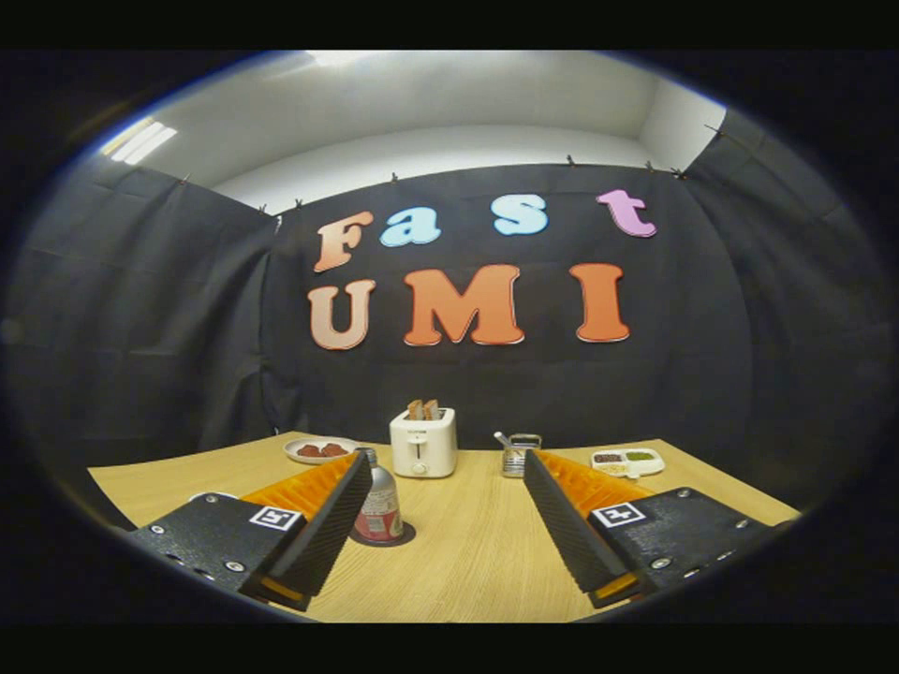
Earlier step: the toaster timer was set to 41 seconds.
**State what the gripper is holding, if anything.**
The gripper is not holding anything; its jaws are open.

**How about the white toaster @ column 424, row 442, does it exceed 300 millimetres across?**
No

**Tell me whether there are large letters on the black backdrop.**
Yes, there are large colourful letters on the black backdrop.

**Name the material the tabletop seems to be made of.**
Light-coloured wood

**For the log: distance between the dark round coaster @ column 396, row 538 and the wooden table @ column 467, row 551? Roughly is fine. Don't use digits.**
One hundred seventeen millimetres

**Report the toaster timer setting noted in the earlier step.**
41 seconds

